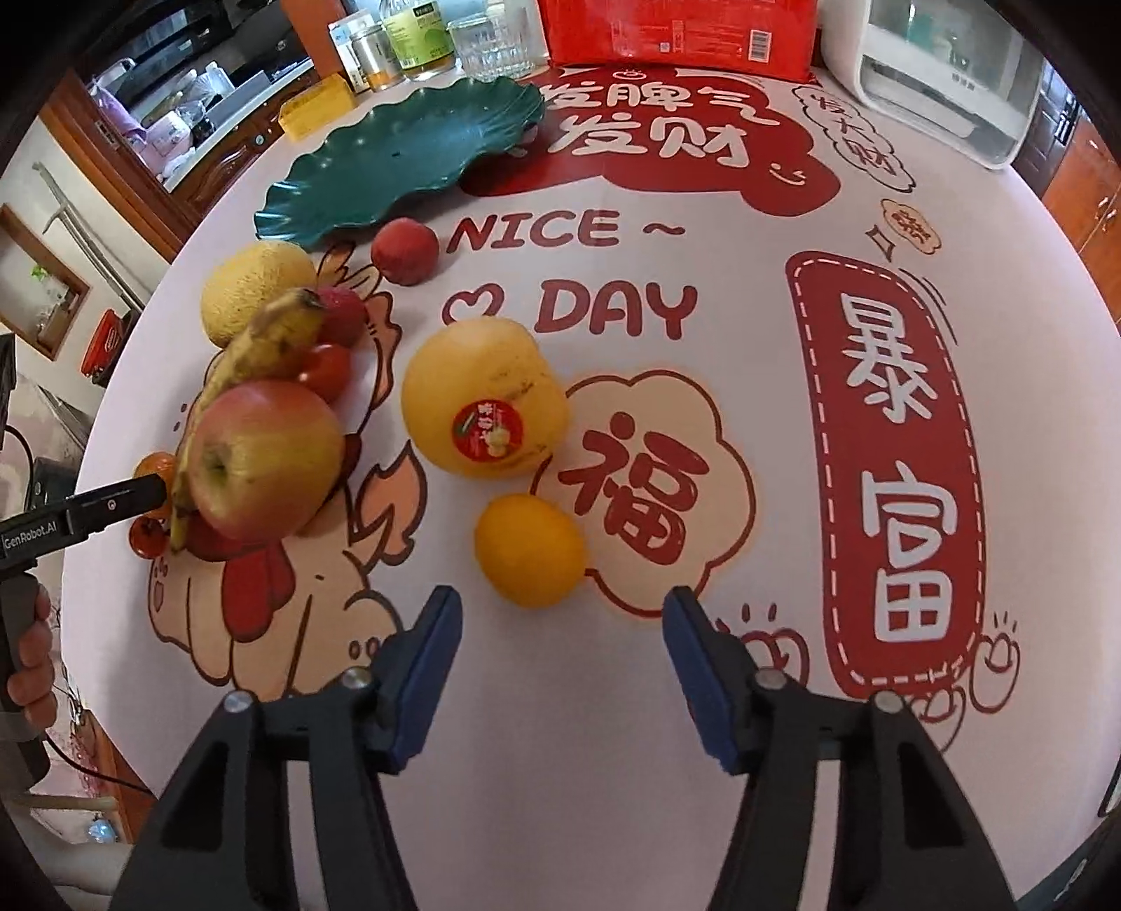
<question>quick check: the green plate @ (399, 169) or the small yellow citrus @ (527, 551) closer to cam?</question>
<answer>small yellow citrus</answer>
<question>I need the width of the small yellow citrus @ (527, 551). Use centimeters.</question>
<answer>3.6</answer>
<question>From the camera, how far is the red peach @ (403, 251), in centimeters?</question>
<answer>17.5</answer>
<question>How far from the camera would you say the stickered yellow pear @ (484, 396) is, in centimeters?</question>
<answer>11.5</answer>
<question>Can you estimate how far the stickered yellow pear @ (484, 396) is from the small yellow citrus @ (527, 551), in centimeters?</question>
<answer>4.6</answer>
